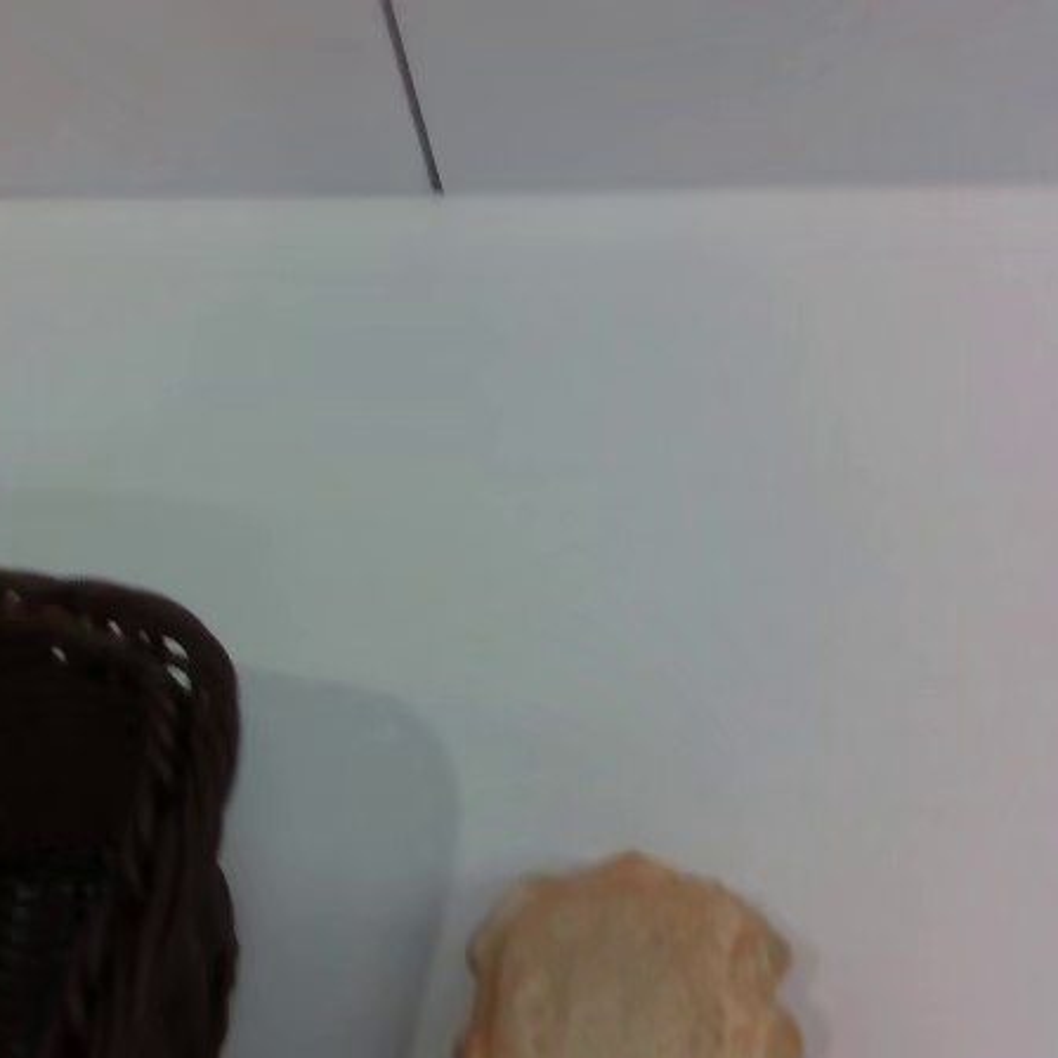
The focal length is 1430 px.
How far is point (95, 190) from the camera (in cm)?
55.1
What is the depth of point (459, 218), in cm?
48.7
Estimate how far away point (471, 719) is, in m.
0.363
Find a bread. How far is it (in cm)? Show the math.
Location: (624, 1002)
Opposite edges: (471, 991), (780, 991)
Size in the image = 780 - 471 = 309 px
Real size ≈ 5.8 cm
Distance from the camera = focal length · real size / size in the image = 1430 · 5.8 / 309 = 26.8 cm
